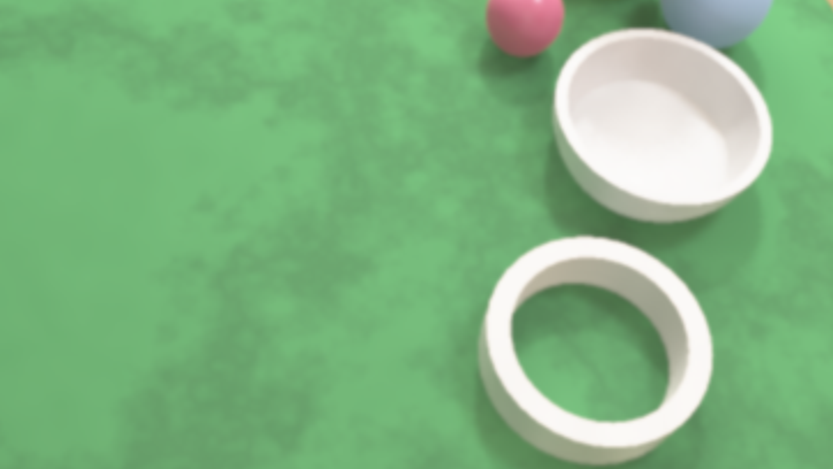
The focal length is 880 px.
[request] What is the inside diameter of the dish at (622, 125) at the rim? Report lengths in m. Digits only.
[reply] 0.094
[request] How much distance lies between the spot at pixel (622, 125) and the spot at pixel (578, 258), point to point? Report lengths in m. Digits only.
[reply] 0.097
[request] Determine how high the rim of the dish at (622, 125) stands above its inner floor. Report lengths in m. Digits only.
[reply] 0.025
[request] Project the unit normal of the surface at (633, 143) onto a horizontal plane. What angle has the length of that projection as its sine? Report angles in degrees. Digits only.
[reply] 0
